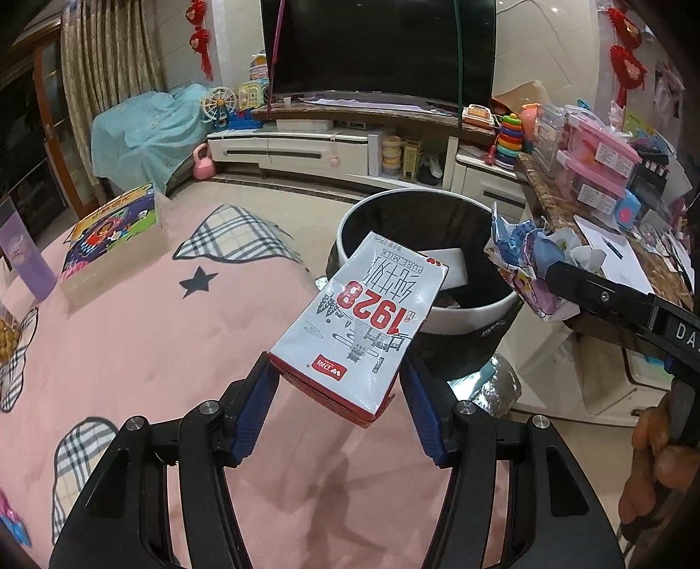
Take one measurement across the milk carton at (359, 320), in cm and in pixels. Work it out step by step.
True span ≈ 4.4 cm
Edge pixels: (317, 294), (406, 349)
Apparent span = √((406 − 317)² + (349 − 294)²) = 105 px
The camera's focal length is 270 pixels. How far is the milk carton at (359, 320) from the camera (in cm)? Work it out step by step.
Depth = focal length × true span ÷ apparent span = 270 × 4.4 ÷ 105 = 11.3 cm
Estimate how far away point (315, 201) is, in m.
1.309
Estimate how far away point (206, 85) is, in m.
1.425
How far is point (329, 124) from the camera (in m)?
1.185
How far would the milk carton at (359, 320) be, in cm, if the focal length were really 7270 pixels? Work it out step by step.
Depth = focal length × true span ÷ apparent span = 7270 × 4.4 ÷ 105 = 304.6 cm
